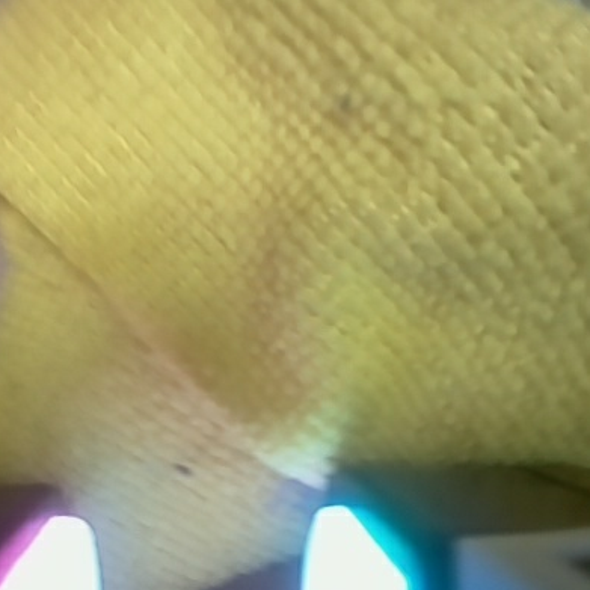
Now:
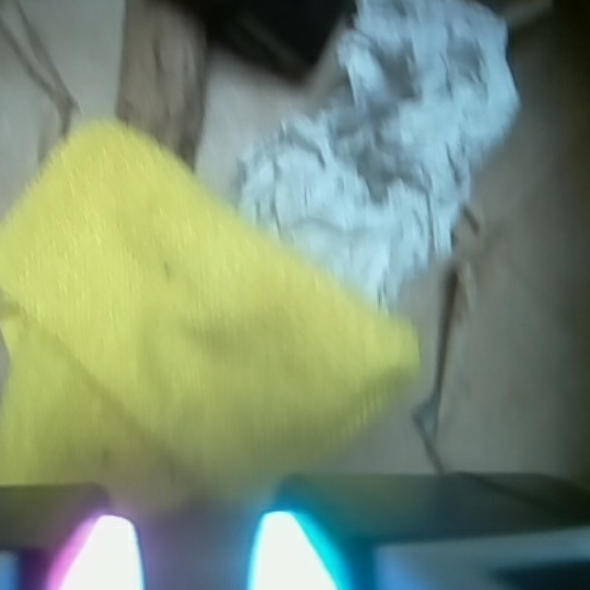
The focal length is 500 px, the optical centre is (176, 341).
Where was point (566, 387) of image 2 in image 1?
out of view
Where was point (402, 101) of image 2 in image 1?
out of view
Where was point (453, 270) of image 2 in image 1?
out of view
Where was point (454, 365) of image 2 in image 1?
out of view
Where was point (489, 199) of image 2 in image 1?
out of view
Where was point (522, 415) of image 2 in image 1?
out of view
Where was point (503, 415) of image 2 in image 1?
out of view
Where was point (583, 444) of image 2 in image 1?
out of view
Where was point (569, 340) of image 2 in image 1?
out of view
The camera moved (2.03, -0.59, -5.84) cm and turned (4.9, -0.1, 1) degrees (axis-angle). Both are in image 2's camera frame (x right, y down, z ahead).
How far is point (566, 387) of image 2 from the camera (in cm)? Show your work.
Match in image 1: out of view, so can't triangulate
Depth ≈ 13.3 cm
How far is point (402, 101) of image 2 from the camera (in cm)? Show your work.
Match in image 1: out of view, so can't triangulate
Depth ≈ 10.4 cm
